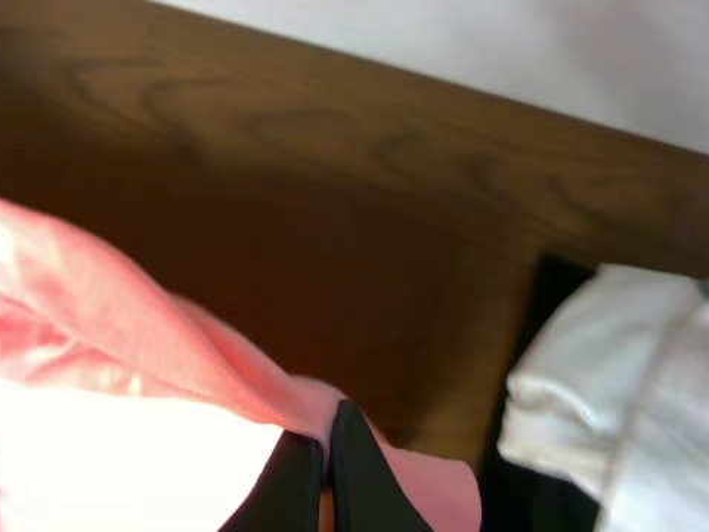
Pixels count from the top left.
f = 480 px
Query: quick check: the point at column 300, row 247 or the point at column 502, row 510 closer to cam?
Result: The point at column 502, row 510
Query: i need the depth for the point at column 393, row 201
Report lengths in centimeters.
Result: 45.8 centimetres
Query: What depth would a depth sensor at the camera report for the point at column 401, row 241, in centimeters?
Result: 45.0 centimetres
Query: How far from the camera would you say the point at column 294, row 178 is, in centimeters?
Result: 46.1 centimetres
Query: Work out how far the point at column 309, row 82 is from the camera's viewpoint. Report lengths in centimeters.
Result: 48.3 centimetres
Query: Depth reading at the point at column 145, row 154, in centimeters?
Result: 46.3 centimetres
Query: Report the point-to-point distance between the point at column 300, row 247 and the point at column 502, row 510. Report lengths in centimeters.
Result: 27.1 centimetres
